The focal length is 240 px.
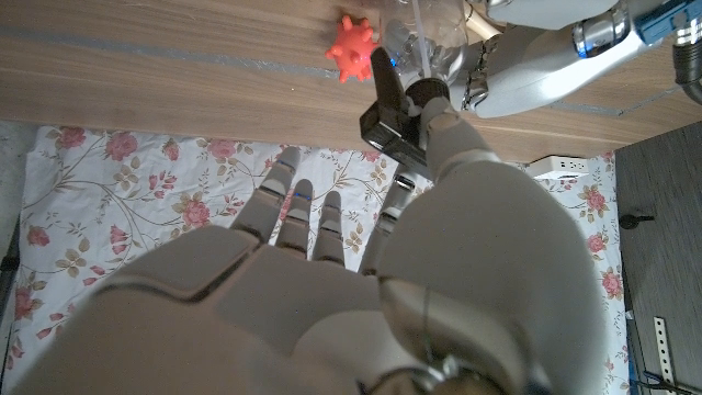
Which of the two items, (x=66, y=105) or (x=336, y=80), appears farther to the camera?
(x=66, y=105)

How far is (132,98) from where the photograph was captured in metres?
0.426

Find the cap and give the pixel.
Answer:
(429, 90)

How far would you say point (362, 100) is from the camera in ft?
1.464

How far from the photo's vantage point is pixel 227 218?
573 mm

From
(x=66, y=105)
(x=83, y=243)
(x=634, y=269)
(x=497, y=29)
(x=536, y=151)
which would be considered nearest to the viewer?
(x=497, y=29)

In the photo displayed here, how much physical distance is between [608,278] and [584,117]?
1.797 ft

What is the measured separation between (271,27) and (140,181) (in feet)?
1.540

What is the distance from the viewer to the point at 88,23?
0.960 ft

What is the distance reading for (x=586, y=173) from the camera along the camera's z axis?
2.406 feet

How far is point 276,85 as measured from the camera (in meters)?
0.404

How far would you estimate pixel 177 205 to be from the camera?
1.820 feet

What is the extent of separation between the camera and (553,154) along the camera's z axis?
2.313ft

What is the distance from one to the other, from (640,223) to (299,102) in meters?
2.133

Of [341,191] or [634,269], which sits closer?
[341,191]

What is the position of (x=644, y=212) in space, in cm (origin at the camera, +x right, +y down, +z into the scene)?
(174.7, 3.6, 147.0)

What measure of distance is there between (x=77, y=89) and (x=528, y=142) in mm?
936

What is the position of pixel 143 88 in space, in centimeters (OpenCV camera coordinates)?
(-35.2, -18.0, 40.4)
